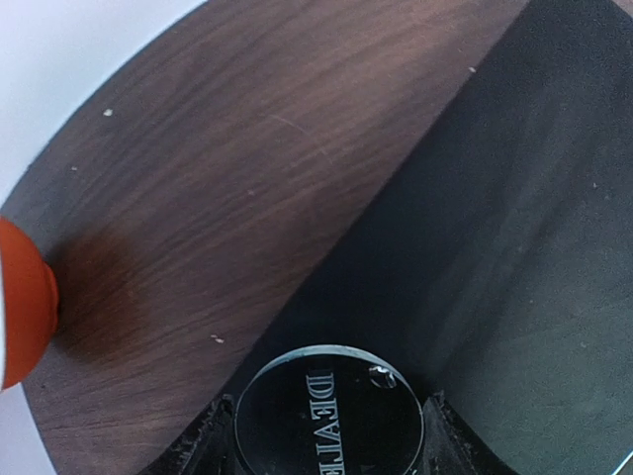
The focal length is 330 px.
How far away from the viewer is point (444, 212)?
110 millimetres

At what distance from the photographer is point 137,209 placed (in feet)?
0.508

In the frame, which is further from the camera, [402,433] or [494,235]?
[494,235]

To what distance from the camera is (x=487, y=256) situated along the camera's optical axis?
0.101 meters

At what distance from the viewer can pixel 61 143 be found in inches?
7.27

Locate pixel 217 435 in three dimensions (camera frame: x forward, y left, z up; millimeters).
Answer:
(74, 28, -49)

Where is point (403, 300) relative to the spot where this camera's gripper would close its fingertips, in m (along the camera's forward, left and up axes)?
(0.017, -0.025, 0.034)

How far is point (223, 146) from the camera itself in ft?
0.471

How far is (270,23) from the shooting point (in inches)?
5.65

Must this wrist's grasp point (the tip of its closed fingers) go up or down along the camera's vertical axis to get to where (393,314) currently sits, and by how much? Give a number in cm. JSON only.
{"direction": "up", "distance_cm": 2.9}

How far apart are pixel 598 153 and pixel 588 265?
0.041m

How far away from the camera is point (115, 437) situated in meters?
0.152

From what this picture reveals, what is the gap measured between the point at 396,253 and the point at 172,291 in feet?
0.339

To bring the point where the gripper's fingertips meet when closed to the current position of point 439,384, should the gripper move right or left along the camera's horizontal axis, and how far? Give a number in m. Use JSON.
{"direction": "right", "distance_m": 0.038}

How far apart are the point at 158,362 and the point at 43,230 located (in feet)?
0.481

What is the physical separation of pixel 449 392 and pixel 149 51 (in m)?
0.242

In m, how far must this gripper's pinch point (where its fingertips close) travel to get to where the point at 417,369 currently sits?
0.035

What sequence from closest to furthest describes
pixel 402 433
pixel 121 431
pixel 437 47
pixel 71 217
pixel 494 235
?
pixel 402 433 < pixel 494 235 < pixel 437 47 < pixel 121 431 < pixel 71 217

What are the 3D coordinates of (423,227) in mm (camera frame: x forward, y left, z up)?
(112, -34, 7)

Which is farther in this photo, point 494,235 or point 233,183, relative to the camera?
point 233,183

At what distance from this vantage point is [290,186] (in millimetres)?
133

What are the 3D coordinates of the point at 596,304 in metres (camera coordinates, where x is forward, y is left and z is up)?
(0.087, -0.093, -0.020)

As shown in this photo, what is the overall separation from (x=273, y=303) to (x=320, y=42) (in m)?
0.119

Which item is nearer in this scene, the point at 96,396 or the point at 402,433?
the point at 402,433

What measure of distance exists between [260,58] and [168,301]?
0.125 meters

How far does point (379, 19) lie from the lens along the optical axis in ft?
0.423

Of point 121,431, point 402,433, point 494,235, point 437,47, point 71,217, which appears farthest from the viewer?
point 71,217
